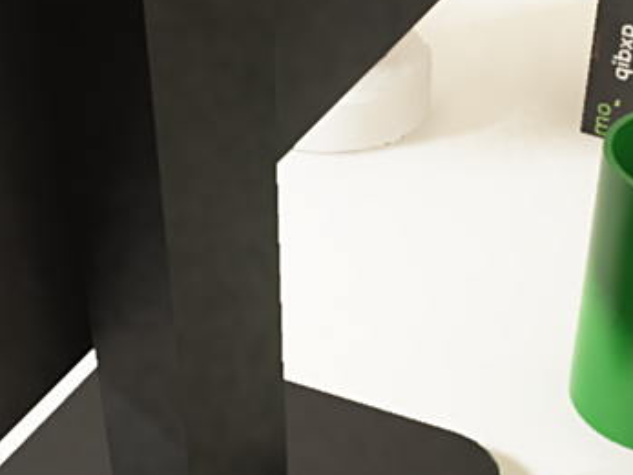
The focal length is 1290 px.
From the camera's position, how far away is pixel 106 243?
31.3cm

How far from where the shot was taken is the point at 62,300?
320 millimetres

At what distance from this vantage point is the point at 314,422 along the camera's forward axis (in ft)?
1.604

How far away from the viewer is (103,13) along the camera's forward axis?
27.6 centimetres

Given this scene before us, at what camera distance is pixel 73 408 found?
49.8 centimetres

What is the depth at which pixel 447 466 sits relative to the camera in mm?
468
